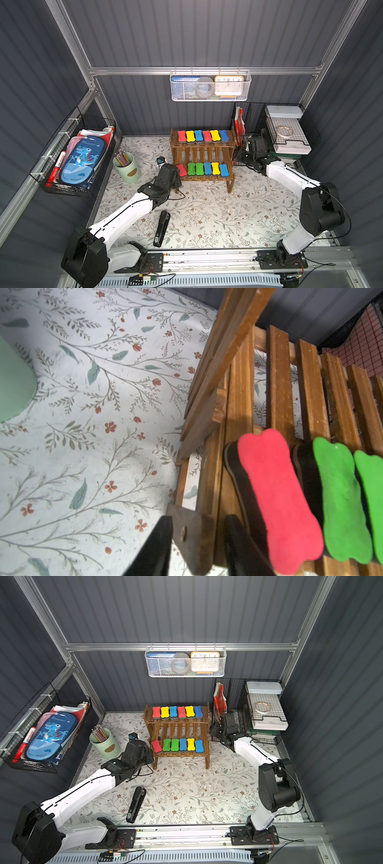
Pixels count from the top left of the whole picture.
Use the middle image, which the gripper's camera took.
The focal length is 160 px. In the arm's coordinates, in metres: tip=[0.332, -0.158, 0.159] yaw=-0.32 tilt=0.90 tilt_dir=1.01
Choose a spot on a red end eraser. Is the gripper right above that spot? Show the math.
Red end eraser: at (279, 494)
Spot straight below the gripper: (196, 523)
Gap right in the image ≈ 0.043 m
Gap up in the image ≈ 0.014 m
Image right, in the arm's axes = (cos(yaw), sin(yaw)) = (cos(-0.32), sin(-0.32)) = (0.949, -0.315)
Image up, in the arm's axes = (-sin(yaw), cos(yaw)) = (0.315, 0.949)
Move = gap right × image right + gap up × image up = 0.043 × (0.949, -0.315) + 0.014 × (0.315, 0.949) = (0.045, 0.000) m
Goal = tip + move = (0.332, -0.158) + (0.045, 0.000) = (0.377, -0.158) m
Length of the move = √(0.045² + 0.000²) = 0.045 m
Lined up (within 0.02 m)? 0.045 ≥ 0.02, so no
